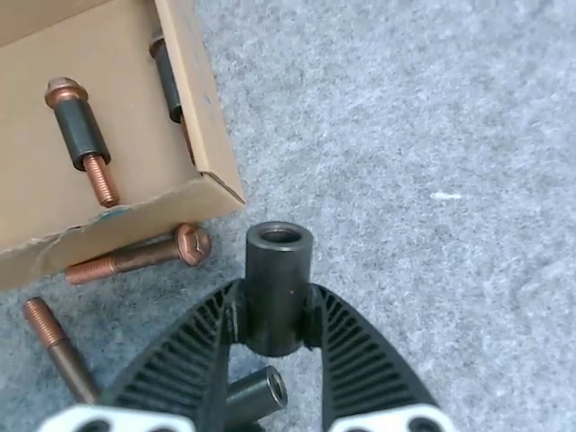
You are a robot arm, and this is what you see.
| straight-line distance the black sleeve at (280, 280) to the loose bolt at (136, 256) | 11.0 cm |
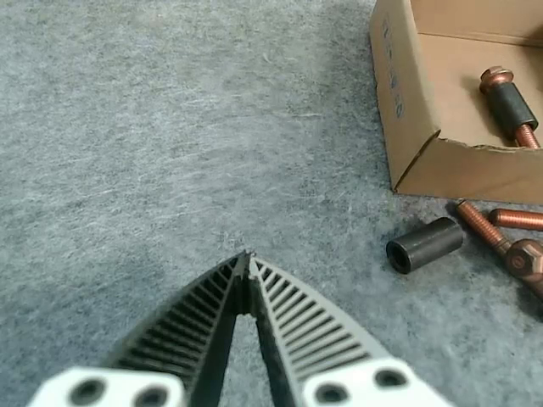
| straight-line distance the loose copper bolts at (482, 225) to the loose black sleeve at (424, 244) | 4.2 cm |
